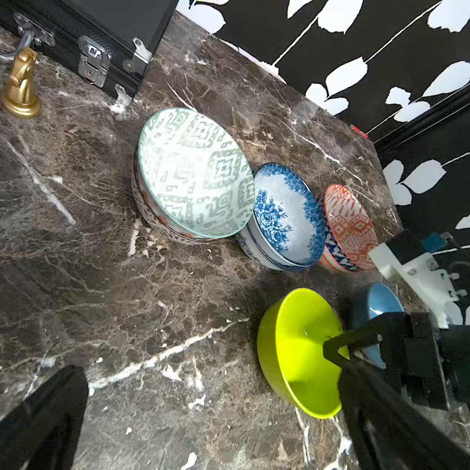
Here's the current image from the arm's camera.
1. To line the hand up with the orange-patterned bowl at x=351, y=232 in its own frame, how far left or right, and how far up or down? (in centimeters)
20.1 cm to the right, 8.9 cm down.
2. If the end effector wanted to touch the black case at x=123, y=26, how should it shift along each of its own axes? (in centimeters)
8.6 cm to the left, 13.6 cm up, 25.2 cm forward.
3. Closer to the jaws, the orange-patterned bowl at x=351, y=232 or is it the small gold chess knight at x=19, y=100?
The small gold chess knight.
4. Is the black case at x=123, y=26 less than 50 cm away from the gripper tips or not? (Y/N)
Y.
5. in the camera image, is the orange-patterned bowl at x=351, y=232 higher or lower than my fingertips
Higher.
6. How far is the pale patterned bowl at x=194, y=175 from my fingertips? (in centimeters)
About 21.2 cm.
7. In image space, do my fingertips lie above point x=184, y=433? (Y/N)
Y.
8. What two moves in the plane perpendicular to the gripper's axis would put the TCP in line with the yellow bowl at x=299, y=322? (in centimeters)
10.0 cm to the right, 13.9 cm down.
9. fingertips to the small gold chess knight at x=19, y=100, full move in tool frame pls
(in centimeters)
16.0 cm to the left, 7.8 cm up, 17.9 cm forward.
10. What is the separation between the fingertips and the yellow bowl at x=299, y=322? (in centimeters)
About 23.6 cm.
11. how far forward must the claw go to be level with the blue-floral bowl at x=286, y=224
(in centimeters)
About 24.5 cm.
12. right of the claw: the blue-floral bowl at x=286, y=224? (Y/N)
Y.
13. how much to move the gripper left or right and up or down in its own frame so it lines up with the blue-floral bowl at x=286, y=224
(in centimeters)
9.6 cm to the right, 6.2 cm down.
